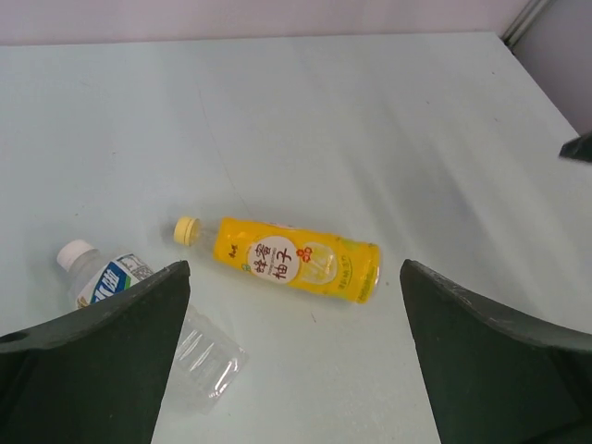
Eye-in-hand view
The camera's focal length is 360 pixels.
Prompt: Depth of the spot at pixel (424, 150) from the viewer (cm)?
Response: About 57.4 centimetres

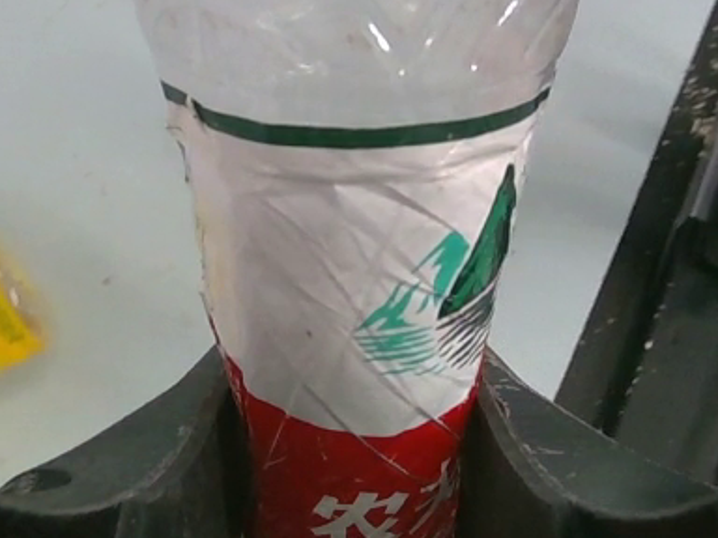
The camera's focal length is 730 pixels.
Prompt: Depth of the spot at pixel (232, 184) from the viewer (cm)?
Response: About 8.0 centimetres

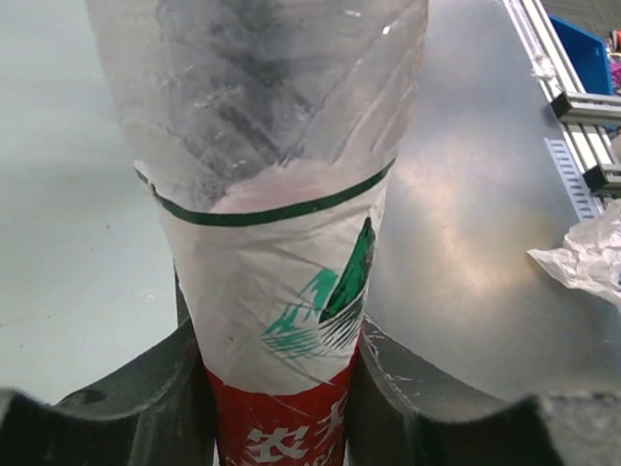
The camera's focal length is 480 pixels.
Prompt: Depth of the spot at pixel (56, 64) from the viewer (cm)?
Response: About 47.2 centimetres

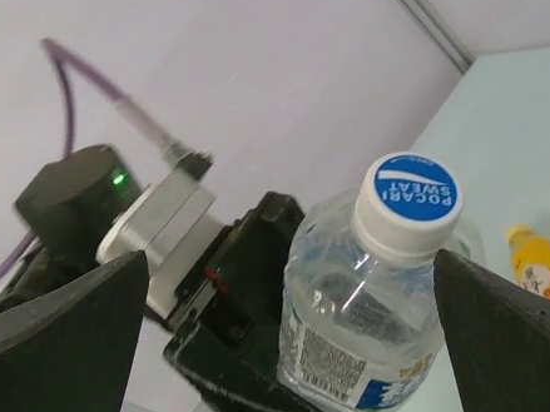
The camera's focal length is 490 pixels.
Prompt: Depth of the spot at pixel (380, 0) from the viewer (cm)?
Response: About 89.1 centimetres

